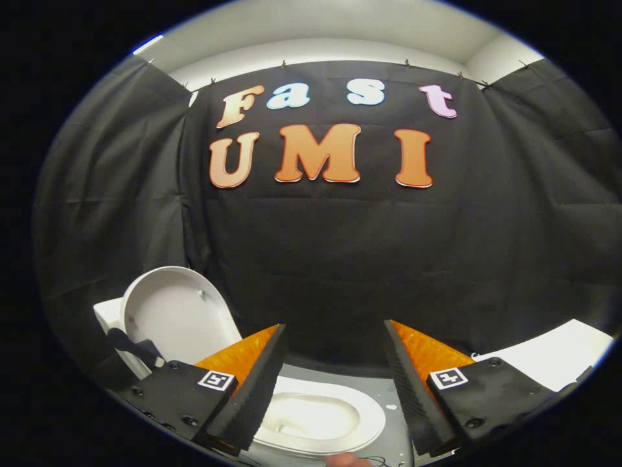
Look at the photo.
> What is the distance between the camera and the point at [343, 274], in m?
Depth: 0.992 meters.
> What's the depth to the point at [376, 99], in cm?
Approximately 87.9 centimeters.
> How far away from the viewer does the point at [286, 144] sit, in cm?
I'd estimate 101.4 centimeters.
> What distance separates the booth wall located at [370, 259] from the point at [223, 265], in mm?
About 850 millimeters, straight-line.
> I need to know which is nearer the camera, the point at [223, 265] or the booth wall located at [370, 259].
The booth wall located at [370, 259], I think.
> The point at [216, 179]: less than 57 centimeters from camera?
Nope.
